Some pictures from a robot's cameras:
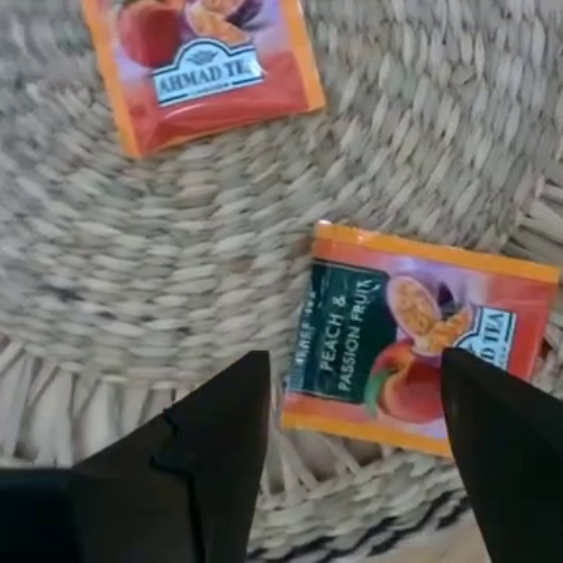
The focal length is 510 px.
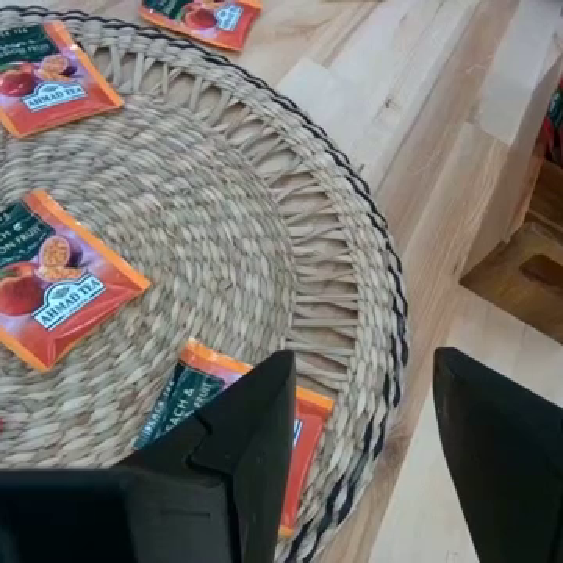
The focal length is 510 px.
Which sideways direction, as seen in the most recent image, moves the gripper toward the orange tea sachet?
Left
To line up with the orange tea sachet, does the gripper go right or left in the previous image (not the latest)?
Right
